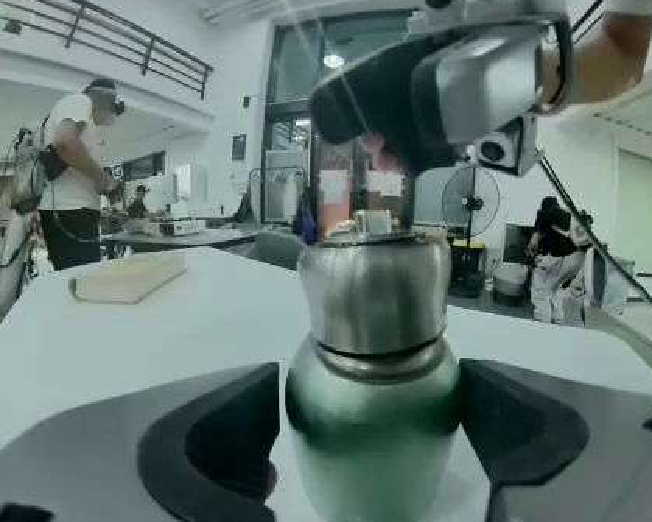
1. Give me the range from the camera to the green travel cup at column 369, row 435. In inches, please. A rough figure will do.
It's about 2 in away.
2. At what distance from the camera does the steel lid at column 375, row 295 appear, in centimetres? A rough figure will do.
Somewhere near 6 cm.
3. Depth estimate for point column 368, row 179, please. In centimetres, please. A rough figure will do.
Around 324 cm.
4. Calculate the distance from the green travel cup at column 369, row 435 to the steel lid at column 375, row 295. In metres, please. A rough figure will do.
0.04 m or so.
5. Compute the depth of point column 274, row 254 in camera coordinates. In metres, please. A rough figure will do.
0.76 m, roughly.
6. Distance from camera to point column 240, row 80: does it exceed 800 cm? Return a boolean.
false
